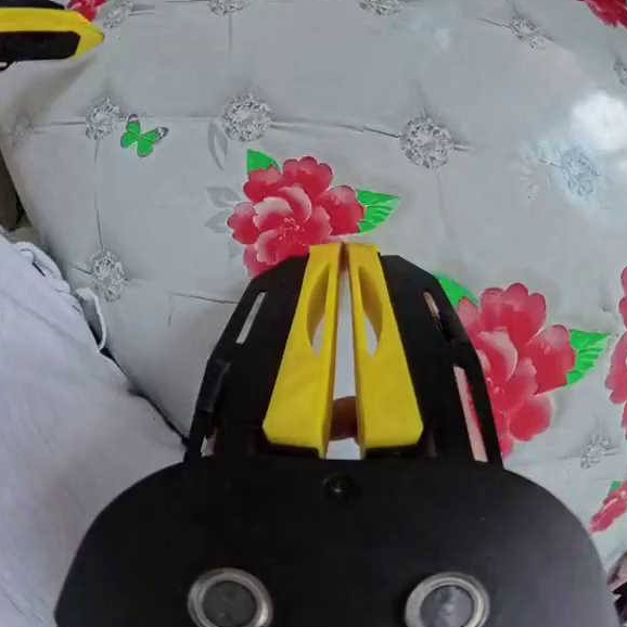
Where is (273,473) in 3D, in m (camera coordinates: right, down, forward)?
(-0.008, 0.030, 0.054)

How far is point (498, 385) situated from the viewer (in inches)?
6.87

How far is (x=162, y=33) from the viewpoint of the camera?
154 mm

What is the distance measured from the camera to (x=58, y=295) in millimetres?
179

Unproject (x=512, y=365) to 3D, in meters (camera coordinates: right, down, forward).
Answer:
(0.125, 0.038, 0.170)

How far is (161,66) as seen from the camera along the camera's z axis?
0.162m

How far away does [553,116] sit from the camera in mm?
134

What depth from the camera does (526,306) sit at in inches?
6.38

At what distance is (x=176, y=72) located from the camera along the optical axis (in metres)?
0.165

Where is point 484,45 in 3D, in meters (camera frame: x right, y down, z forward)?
(0.116, -0.176, 0.131)

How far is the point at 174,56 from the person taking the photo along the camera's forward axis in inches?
6.32

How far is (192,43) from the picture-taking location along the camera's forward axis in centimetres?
15.9
